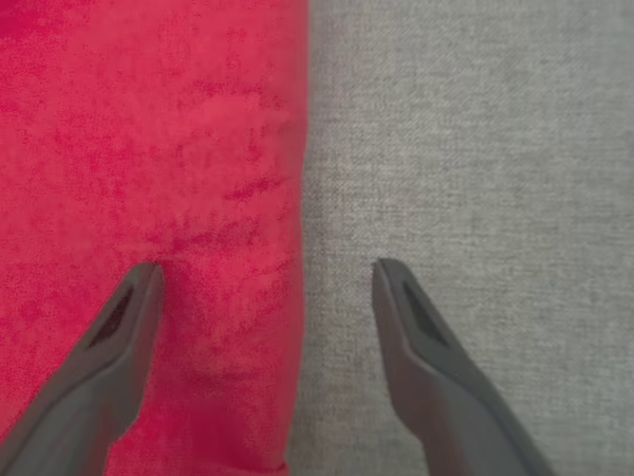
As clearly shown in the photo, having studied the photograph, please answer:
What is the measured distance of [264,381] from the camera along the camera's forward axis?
4.41 inches

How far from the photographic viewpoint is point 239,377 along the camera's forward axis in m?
0.11

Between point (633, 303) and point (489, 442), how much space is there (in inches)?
2.56

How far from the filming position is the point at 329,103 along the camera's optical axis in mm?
123

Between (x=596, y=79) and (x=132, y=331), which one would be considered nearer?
(x=132, y=331)

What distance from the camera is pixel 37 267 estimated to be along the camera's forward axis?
0.12 m

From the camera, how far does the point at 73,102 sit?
112 millimetres

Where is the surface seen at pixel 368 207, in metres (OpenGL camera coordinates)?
(0.011, 0.007, -0.122)

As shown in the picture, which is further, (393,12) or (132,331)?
(393,12)

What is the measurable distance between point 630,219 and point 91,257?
12.0 cm

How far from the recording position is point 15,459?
6.2 cm

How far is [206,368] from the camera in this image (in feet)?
0.37

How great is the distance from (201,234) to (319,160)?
0.108 feet

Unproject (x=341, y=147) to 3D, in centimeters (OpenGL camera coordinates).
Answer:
(0.6, 2.1, -12.3)

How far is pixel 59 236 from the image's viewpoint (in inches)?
4.69

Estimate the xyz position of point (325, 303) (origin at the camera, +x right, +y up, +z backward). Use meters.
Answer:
(0.002, -0.015, -0.122)

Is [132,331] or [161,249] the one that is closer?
[132,331]

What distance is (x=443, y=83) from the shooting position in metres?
0.12

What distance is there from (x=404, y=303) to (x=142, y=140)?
65 mm

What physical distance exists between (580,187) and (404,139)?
39 millimetres

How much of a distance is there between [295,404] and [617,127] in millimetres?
94
